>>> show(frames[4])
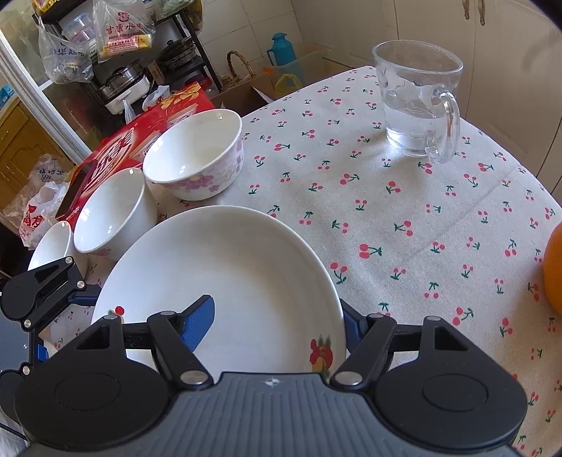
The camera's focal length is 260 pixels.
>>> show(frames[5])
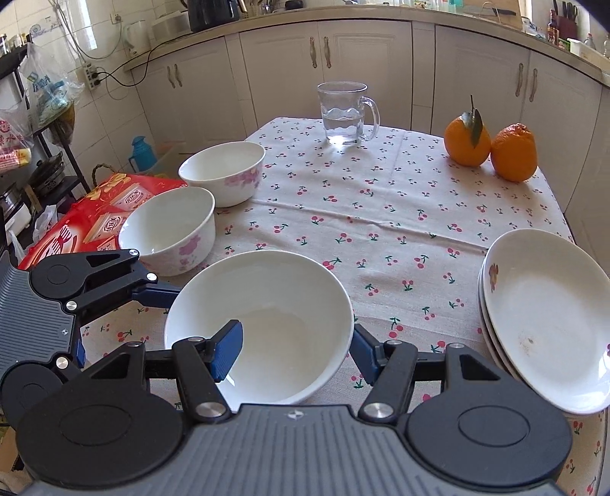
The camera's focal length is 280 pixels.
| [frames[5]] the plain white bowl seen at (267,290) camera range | 180 millimetres |
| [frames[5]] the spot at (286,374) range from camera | 155 millimetres |
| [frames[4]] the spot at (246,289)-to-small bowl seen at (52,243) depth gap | 115 millimetres |
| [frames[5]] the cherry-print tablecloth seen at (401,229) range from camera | 286 millimetres |
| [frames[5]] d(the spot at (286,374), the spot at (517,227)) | 321 millimetres |
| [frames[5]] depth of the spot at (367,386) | 183 millimetres |
